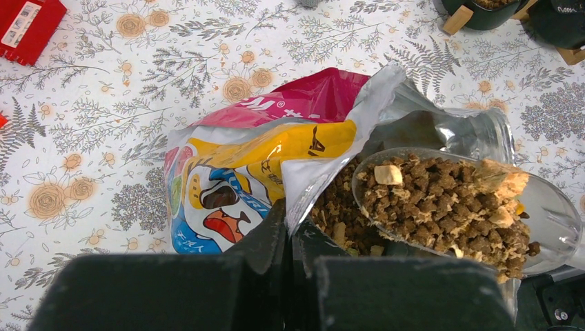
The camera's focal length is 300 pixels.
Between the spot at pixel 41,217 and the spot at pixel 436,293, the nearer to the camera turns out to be the spot at pixel 436,293.
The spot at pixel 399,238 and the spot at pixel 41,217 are 42.4 centimetres apart.
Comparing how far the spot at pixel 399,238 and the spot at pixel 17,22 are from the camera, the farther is the spot at pixel 17,22.
